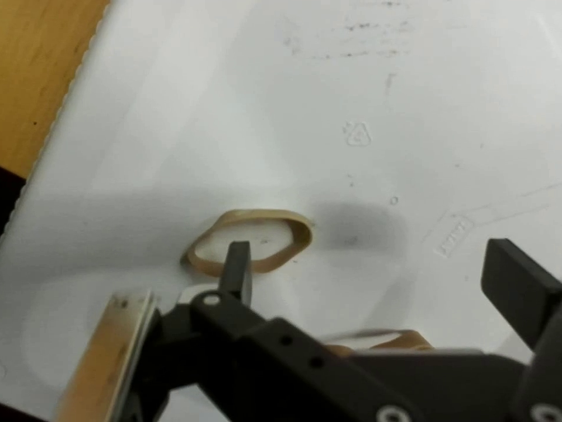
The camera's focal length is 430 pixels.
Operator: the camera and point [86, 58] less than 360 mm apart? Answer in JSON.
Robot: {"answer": true}
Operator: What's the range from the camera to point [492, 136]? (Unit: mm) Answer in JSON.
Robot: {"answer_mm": 175}
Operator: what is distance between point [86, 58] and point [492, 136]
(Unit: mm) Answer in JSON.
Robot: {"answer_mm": 160}
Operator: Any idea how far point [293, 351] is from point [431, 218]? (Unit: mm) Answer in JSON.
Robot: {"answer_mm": 121}
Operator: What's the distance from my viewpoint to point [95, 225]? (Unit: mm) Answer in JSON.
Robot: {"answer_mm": 177}
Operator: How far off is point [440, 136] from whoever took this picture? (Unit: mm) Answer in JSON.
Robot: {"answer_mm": 174}
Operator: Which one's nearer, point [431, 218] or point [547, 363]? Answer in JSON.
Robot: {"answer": "point [547, 363]"}
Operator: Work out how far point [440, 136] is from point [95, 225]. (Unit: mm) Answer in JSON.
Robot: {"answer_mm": 145}
